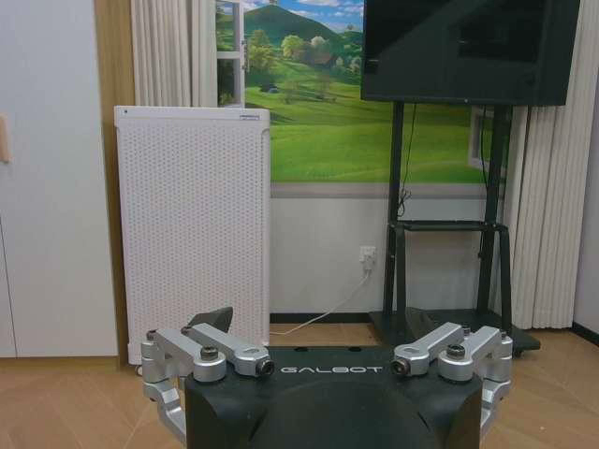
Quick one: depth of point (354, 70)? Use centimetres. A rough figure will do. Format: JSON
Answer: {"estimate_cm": 181}
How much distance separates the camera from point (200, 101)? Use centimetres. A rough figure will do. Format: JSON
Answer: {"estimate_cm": 163}
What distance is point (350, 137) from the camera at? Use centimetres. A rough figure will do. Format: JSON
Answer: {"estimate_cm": 186}
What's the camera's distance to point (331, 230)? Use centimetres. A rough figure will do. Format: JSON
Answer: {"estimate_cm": 194}
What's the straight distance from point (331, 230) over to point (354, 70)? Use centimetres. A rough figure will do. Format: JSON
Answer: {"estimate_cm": 80}
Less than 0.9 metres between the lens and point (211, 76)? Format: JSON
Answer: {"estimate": false}
